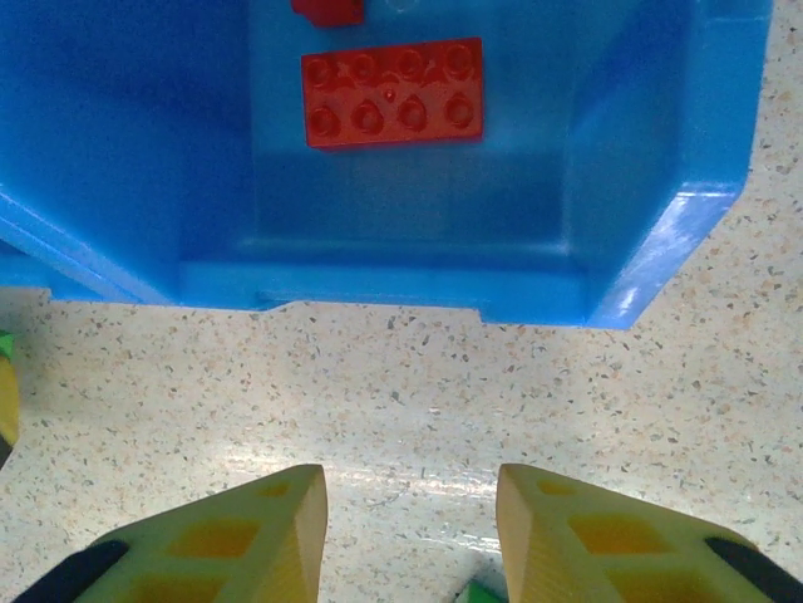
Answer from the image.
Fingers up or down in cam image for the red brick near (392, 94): up
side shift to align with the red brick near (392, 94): left 0.6cm
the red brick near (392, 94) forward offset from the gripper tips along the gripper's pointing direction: 11.5cm
